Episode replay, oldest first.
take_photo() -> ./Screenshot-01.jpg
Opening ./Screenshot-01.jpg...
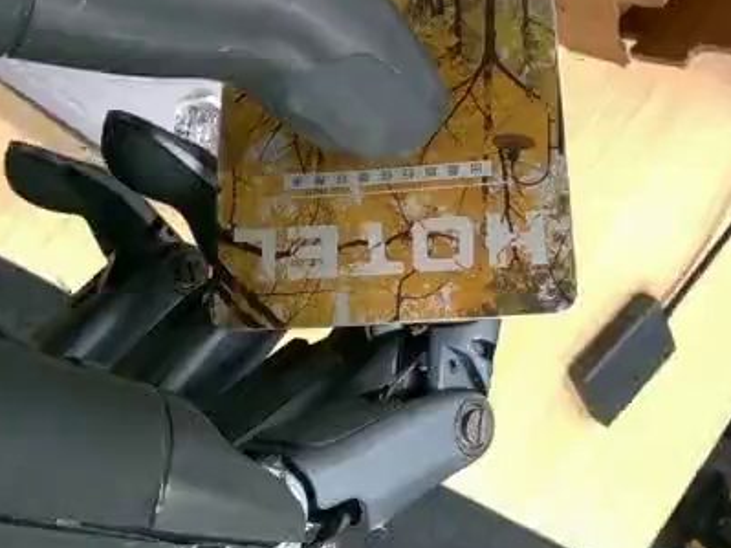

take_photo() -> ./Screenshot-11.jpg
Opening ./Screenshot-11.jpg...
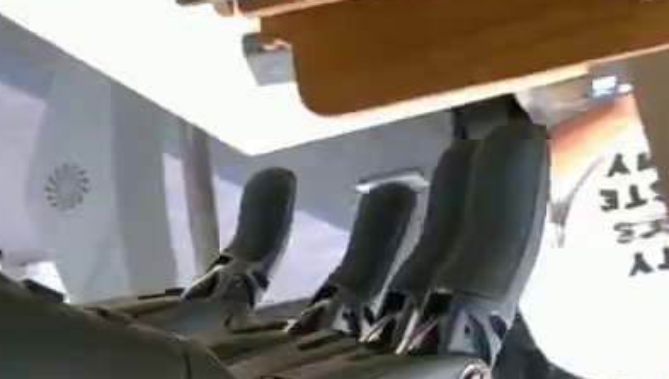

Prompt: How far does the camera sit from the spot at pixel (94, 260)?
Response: 1436 mm.

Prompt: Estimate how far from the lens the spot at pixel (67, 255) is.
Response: 1444 mm.

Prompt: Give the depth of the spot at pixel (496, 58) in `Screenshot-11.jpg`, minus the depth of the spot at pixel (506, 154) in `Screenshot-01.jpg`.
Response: 97 mm.

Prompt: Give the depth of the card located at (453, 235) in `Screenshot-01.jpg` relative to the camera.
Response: 119 mm.

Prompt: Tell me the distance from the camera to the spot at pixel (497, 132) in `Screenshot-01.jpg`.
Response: 117 mm.

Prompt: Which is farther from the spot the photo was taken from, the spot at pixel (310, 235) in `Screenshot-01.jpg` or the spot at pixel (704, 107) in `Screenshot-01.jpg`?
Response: The spot at pixel (704, 107) in `Screenshot-01.jpg`.

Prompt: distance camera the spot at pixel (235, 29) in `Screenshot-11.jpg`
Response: 500 mm.

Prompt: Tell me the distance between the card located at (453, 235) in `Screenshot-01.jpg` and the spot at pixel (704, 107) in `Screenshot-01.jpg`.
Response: 426 mm.

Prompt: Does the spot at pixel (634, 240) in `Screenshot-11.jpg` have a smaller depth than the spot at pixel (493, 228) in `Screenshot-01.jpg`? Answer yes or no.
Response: No.

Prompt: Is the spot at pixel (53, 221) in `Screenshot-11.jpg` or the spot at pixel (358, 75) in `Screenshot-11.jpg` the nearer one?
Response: The spot at pixel (358, 75) in `Screenshot-11.jpg`.

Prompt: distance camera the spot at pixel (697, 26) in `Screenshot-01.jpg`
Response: 276 mm.

